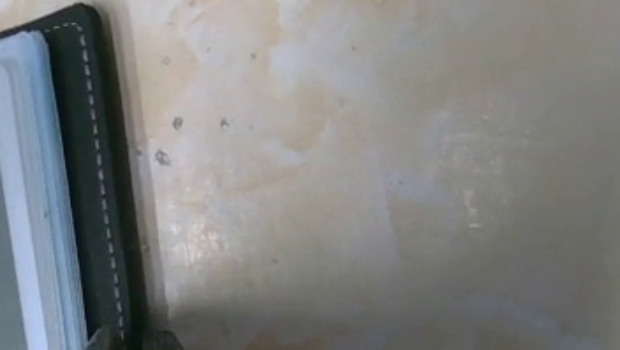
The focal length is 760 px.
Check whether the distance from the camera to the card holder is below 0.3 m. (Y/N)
Y.
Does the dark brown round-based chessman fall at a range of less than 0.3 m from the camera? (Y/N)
I can't answer that: there isn't a dark brown round-based chessman in the photo.
